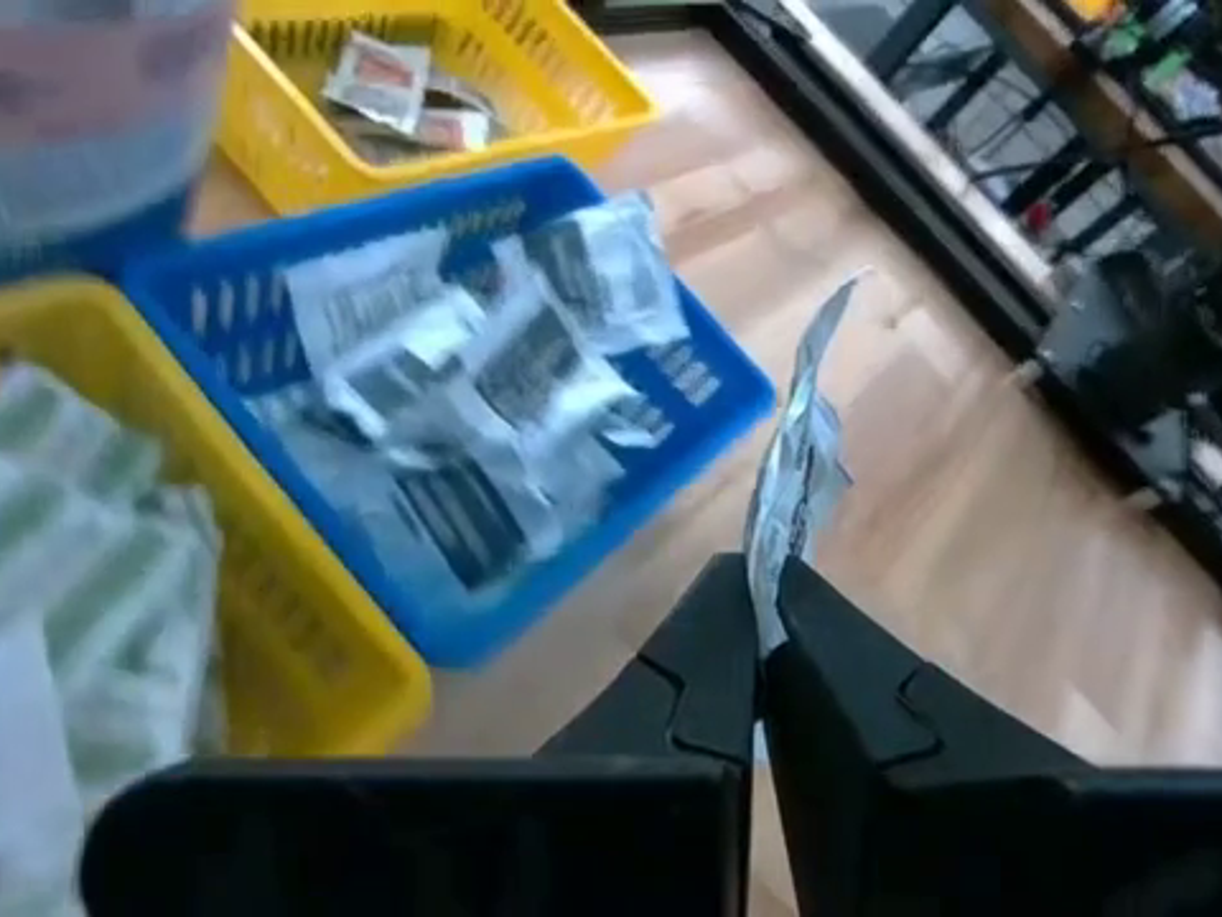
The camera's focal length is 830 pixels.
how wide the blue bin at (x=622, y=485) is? 11.2 centimeters
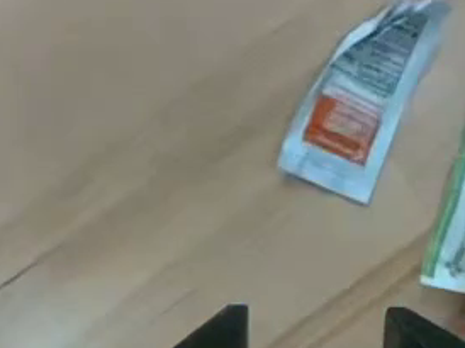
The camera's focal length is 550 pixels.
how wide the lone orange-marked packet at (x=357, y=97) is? 2.7 centimeters
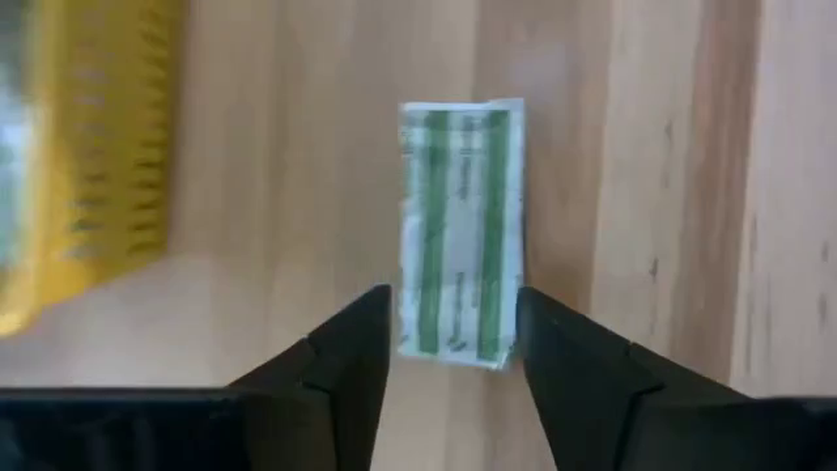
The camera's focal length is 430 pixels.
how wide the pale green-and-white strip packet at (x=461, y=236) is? 4.1 centimeters
